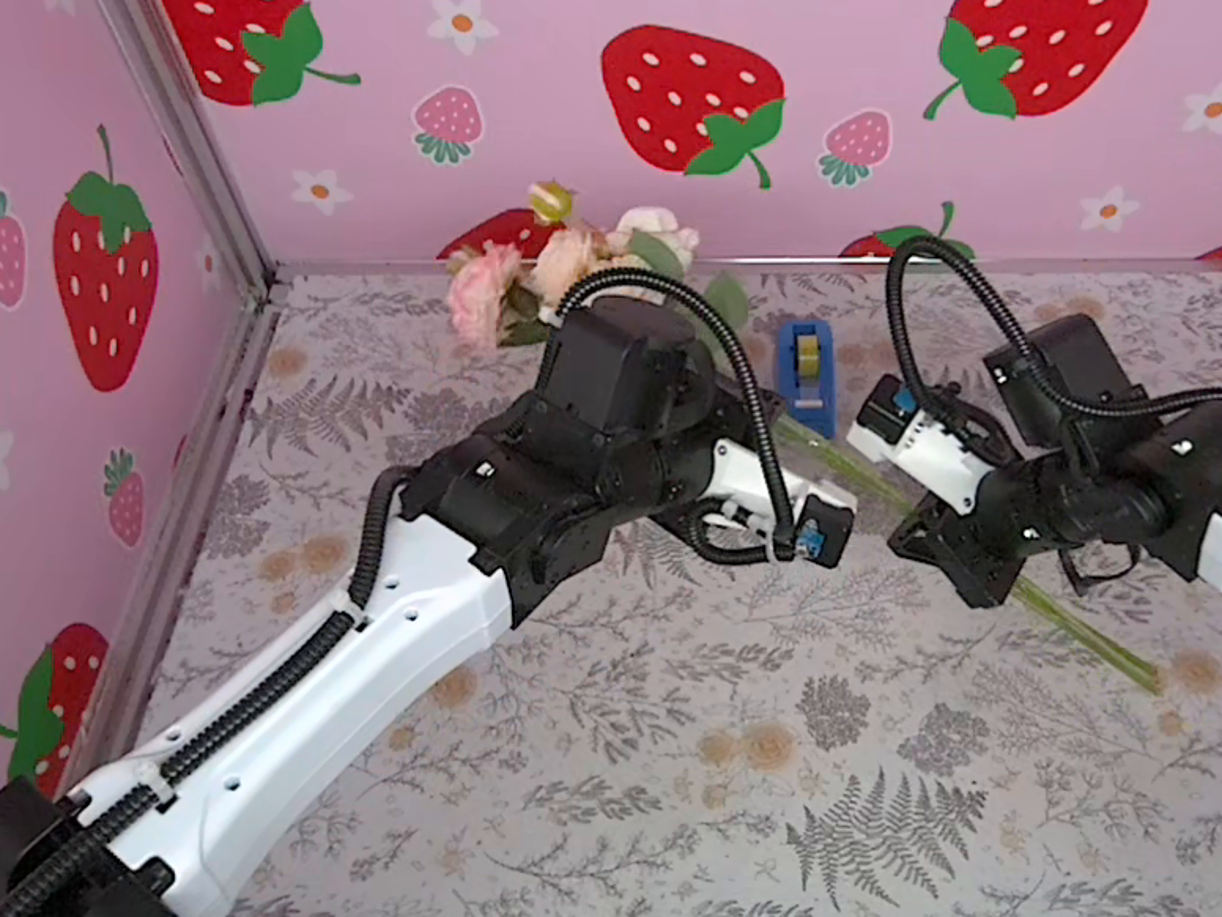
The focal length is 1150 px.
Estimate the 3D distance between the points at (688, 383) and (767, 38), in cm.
49.4
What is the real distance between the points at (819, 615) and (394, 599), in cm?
53.6
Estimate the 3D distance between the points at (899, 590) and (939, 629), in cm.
4.7
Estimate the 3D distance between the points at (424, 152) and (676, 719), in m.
0.613
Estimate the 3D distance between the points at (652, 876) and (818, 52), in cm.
72.6
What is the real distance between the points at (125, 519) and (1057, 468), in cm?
82.1
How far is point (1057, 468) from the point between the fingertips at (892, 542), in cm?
17.3
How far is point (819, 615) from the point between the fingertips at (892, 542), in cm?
19.5
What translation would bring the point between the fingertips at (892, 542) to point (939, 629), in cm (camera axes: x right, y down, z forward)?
6.0, 9.6, 16.1
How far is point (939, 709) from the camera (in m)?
0.920
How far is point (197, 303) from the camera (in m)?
1.188
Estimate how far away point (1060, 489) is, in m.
0.654
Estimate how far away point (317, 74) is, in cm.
108.1
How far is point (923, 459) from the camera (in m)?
0.719
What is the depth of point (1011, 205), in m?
1.208
